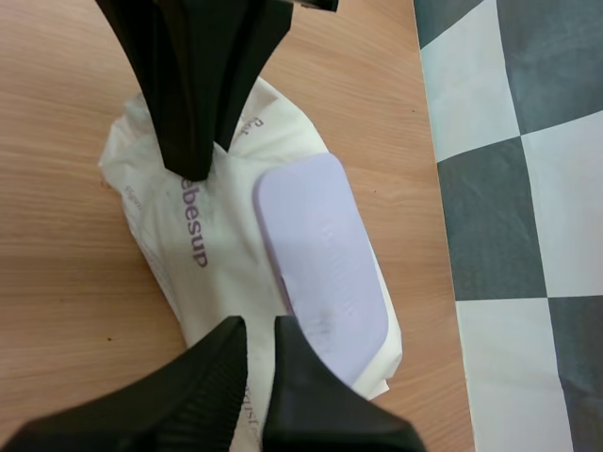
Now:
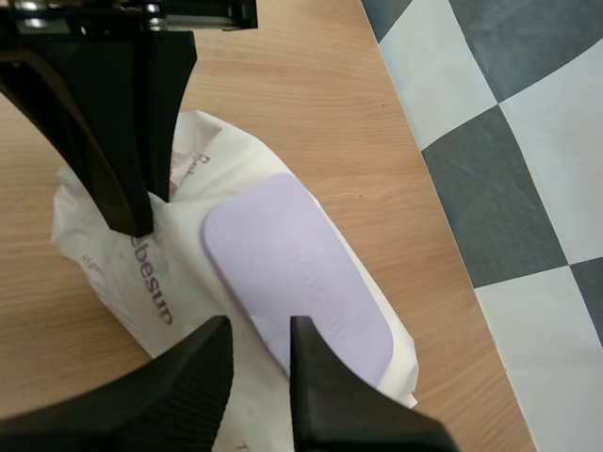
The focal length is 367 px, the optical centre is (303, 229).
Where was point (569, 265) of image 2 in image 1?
[548, 297]
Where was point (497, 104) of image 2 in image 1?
[520, 135]
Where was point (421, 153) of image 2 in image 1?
[437, 164]
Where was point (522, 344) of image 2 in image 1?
[487, 359]
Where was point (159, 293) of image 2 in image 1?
[200, 236]
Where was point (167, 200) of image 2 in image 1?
[227, 153]
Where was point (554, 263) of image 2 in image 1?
[534, 293]
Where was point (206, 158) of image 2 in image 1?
[260, 122]
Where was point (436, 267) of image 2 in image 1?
[427, 274]
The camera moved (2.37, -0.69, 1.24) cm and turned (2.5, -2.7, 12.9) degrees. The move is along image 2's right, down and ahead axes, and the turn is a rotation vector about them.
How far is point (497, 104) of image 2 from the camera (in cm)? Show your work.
Same point in image 1: (520, 135)
Lens distortion: small
Without the rotation = (520, 135) rotated by (-2.5, 2.7, -12.9) degrees = (515, 101)
Disparity in x = 515 − 497 = 18 px
Pixels from centre = 515 − 303 = 212 px
Depth = (focal length × move right − pixels from centre × move ahead) / disparity = (367 × 2.37 − 212 × 1.24) / 18 = (869.79 − 262.88) / 18 = 606.91 / 18 = 33.7 cm
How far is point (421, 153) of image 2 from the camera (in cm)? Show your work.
Same point in image 1: (437, 164)
Lens distortion: small
Without the rotation = (437, 164) rotated by (-2.5, 2.7, -12.9) degrees = (439, 149)
Disparity in x = 439 − 421 = 18 px
Pixels from centre = 439 − 303 = 136 px
Depth = (focal length × move right − pixels from centre × move ahead) / disparity = (367 × 2.37 − 136 × 1.24) / 18 = (869.79 − 168.64) / 18 = 701.15 / 18 = 39.0 cm
